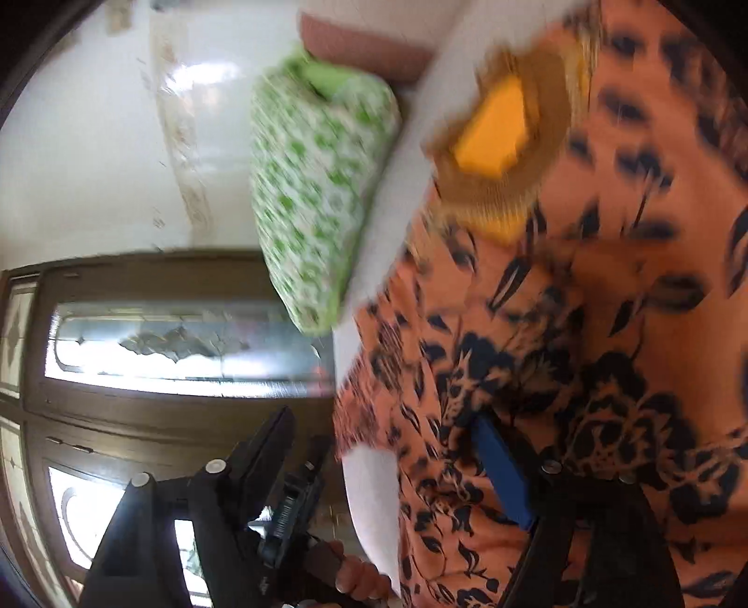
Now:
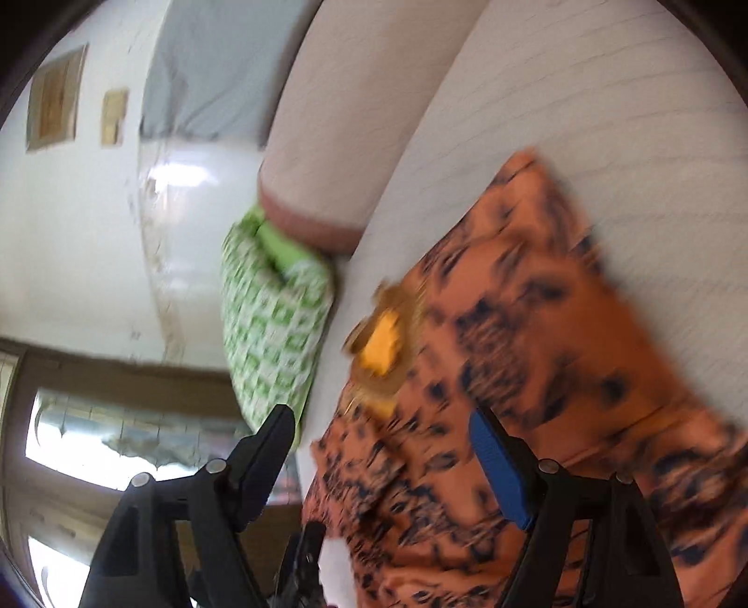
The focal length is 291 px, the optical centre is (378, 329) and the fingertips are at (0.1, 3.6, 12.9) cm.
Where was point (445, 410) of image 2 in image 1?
[664, 193]
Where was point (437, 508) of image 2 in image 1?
[638, 404]
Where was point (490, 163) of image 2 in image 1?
out of view
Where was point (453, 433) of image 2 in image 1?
[692, 235]
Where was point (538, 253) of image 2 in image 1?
out of view
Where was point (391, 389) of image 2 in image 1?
[519, 187]
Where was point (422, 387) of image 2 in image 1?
[601, 161]
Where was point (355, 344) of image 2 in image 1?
[444, 143]
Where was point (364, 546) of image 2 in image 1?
[429, 468]
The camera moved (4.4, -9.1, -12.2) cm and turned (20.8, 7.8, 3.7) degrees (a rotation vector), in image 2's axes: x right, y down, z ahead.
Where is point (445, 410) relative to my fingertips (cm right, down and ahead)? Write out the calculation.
Same point in image 1: (664, 193)
Lens distortion: too large to triangulate
Depth by eye ≈ 19.3 cm
Right of the camera ≈ 4.7 cm
Down from the camera ≈ 5.7 cm
Offset = (right, down, depth) − fingertips = (4.7, 5.7, 19.3) − (0.1, 3.6, 12.9) = (4.6, 2.1, 6.4) cm
Between the fingers? no
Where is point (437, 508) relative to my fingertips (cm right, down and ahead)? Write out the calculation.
Same point in image 1: (638, 404)
Lens distortion: too large to triangulate
Depth by eye ≈ 18.5 cm
Right of the camera ≈ 4.4 cm
Down from the camera ≈ 13.4 cm
Offset = (right, down, depth) − fingertips = (4.4, 13.4, 18.5) − (0.1, 3.6, 12.9) = (4.3, 9.8, 5.6) cm
Between the fingers? no
